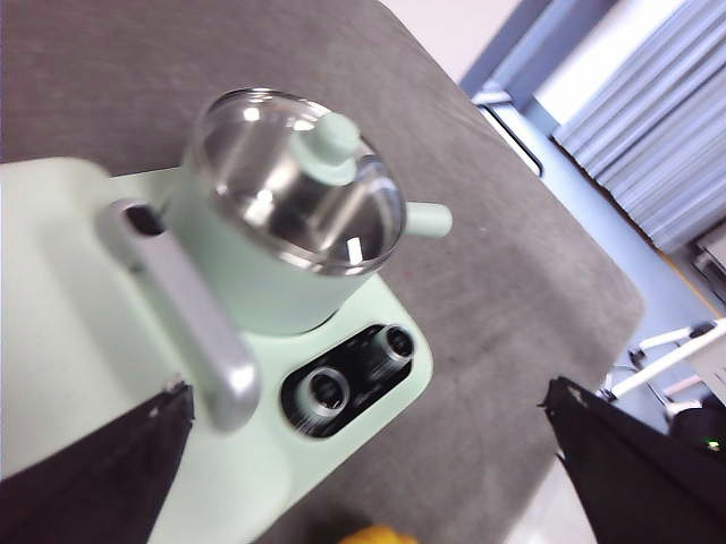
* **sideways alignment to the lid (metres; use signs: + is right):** -0.053
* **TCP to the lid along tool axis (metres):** 0.243
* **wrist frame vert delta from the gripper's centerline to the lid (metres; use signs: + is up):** +0.006
